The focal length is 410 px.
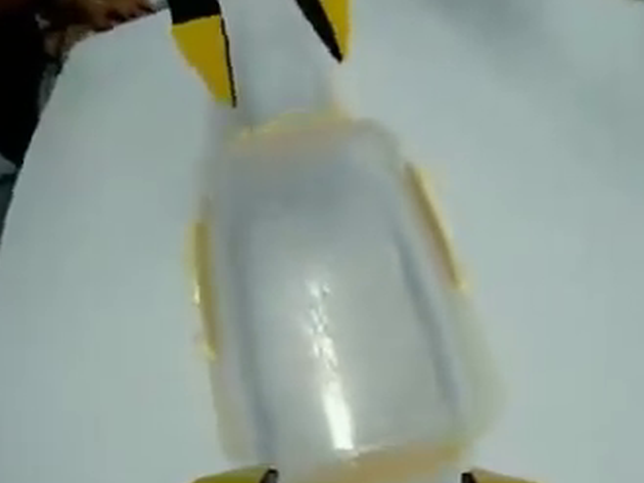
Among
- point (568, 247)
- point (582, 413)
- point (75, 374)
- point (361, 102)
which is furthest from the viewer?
point (361, 102)

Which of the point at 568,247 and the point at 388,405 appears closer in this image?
the point at 388,405

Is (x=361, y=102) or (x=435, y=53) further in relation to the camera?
(x=435, y=53)

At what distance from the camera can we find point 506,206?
10.63 inches

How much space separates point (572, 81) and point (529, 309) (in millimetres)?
280

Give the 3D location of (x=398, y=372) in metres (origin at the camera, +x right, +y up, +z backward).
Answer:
(0.041, -0.071, -0.216)

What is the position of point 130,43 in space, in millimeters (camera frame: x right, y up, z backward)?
(-244, 254, -442)

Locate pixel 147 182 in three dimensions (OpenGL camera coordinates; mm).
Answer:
(-137, 49, -305)

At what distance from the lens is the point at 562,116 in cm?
32.2

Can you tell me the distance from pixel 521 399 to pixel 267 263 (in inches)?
6.82

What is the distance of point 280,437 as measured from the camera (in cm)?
20.2

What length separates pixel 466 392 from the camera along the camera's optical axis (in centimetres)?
20.6

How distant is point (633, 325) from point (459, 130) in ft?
0.65

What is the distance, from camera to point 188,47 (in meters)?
0.17

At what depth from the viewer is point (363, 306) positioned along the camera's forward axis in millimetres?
239

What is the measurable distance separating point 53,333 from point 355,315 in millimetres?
210

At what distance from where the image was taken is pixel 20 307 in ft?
0.84

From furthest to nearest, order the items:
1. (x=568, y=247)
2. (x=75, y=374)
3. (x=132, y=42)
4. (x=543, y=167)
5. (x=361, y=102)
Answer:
(x=132, y=42)
(x=361, y=102)
(x=543, y=167)
(x=568, y=247)
(x=75, y=374)

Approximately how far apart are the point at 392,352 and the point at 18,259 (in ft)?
1.00

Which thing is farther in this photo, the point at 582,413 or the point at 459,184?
the point at 459,184

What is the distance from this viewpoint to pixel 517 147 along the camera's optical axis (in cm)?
30.0

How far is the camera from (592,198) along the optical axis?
0.27 metres

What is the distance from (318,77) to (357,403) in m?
0.28
